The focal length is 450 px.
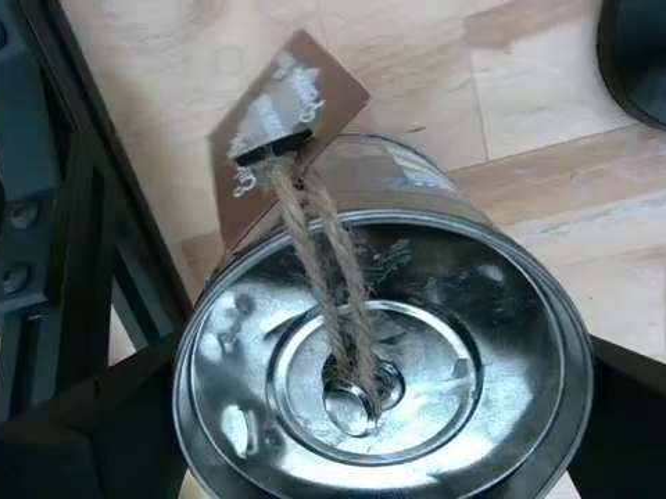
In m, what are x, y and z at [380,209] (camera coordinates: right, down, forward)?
(0.007, -0.006, 0.071)

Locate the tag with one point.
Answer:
(285, 112)

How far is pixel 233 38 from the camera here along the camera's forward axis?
15.2cm

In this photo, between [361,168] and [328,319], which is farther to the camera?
[361,168]

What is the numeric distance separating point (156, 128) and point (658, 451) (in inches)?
6.65

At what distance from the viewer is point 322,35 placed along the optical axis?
149 millimetres

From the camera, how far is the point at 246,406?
0.08 m

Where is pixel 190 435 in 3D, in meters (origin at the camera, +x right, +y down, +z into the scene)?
(-0.026, 0.034, 0.080)

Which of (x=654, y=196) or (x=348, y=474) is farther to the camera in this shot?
(x=654, y=196)

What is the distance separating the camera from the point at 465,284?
0.251 ft

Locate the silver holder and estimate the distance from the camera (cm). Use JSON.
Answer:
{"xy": [383, 368], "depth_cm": 7.9}

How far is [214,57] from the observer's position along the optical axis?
0.15m

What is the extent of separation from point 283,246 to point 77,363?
0.09 m

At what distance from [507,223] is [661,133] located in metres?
0.06

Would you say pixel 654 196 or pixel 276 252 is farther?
pixel 654 196

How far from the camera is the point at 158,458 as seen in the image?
0.252 feet

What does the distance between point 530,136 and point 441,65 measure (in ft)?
0.13

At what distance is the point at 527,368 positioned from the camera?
0.08m

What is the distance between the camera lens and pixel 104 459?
61 millimetres
